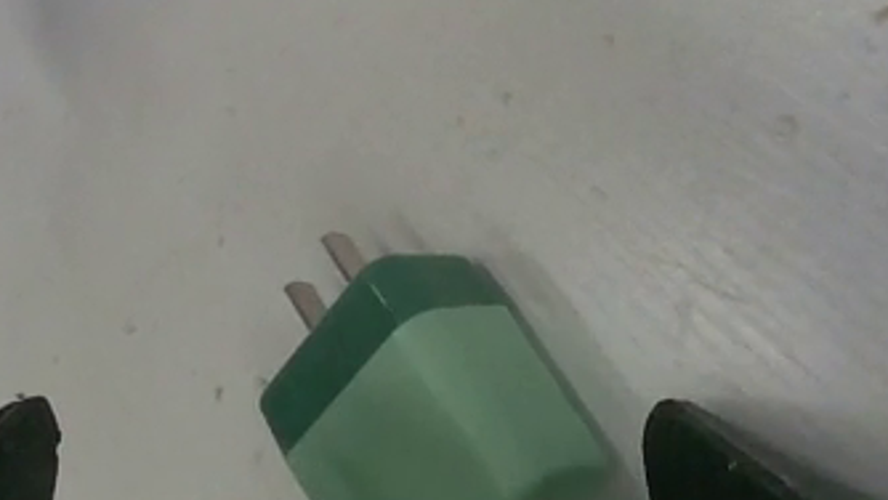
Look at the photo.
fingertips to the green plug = 0.013 meters
